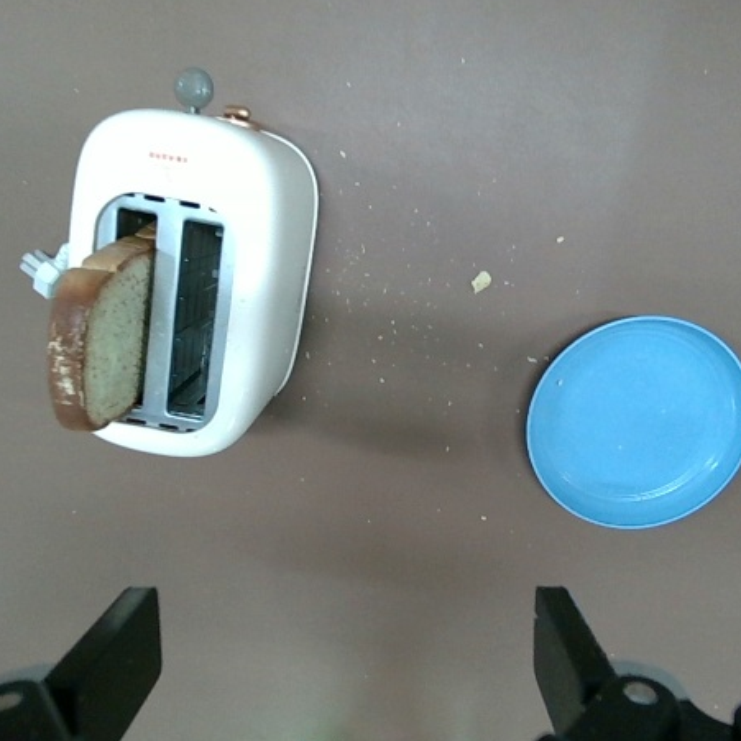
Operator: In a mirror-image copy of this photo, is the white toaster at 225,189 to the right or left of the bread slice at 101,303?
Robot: Left
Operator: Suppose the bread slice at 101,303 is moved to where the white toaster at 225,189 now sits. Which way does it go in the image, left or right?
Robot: Right
